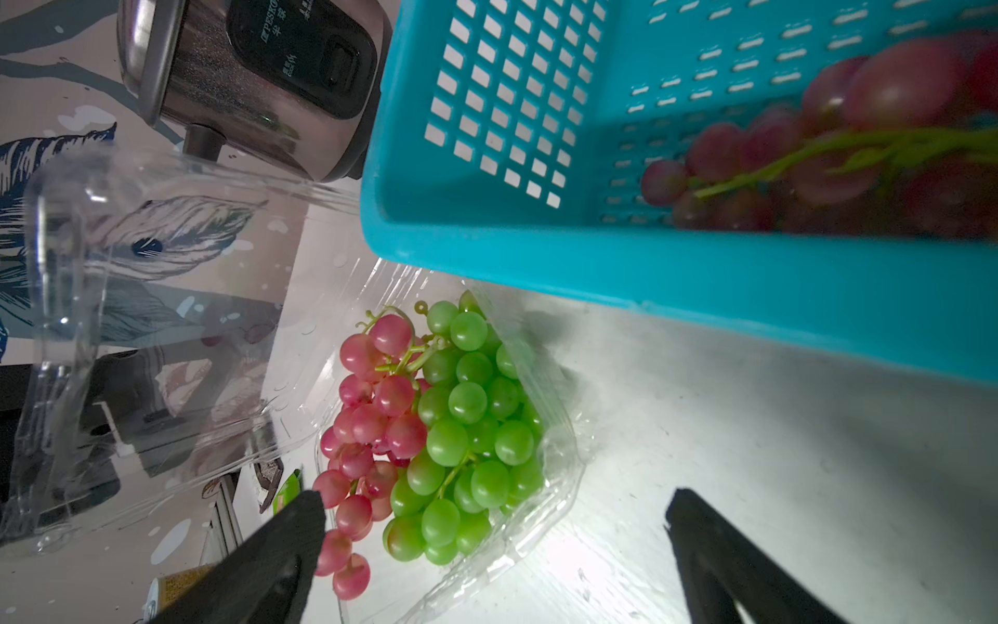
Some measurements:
**Check whether the open clamshell punnet at column 567, row 459 lies right of the TCP. (yes/no)**
yes

**How far is the open clamshell punnet at column 567, row 459 from me, looking through this camera, in inches?**
6.8

